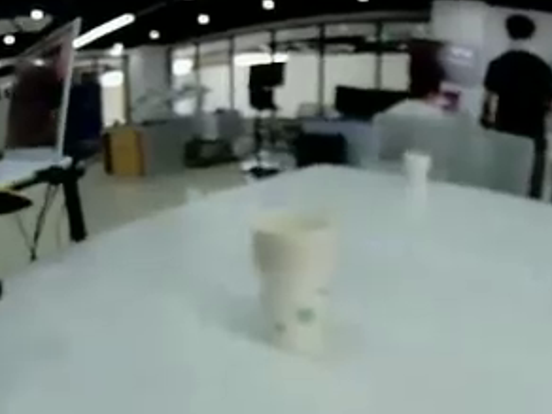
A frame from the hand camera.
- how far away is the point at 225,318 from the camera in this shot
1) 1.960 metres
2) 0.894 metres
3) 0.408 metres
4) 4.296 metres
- 3
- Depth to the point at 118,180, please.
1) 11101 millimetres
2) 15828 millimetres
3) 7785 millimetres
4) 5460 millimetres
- 4
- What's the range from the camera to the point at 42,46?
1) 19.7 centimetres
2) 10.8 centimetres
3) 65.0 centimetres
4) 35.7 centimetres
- 3
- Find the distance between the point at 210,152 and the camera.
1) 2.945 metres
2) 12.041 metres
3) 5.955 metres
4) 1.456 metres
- 3
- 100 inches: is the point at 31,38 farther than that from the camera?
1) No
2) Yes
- 2
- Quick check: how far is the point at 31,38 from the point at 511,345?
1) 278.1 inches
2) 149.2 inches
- 1
